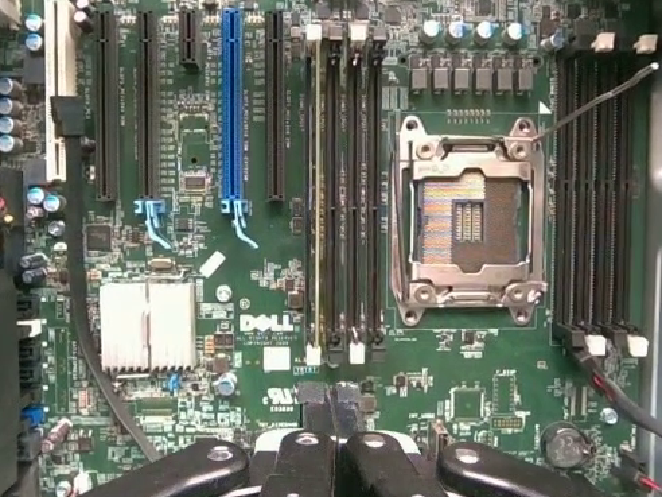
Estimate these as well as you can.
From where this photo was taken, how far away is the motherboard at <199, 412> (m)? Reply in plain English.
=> The range from the camera to the motherboard at <199, 412> is 0.269 metres.
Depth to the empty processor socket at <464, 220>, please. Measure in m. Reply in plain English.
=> The distance from the camera to the empty processor socket at <464, 220> is 0.272 metres.
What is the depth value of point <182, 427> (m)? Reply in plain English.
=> The z-distance from the camera to point <182, 427> is 0.268 metres.
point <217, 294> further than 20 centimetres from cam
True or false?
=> True
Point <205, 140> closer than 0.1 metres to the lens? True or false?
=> False
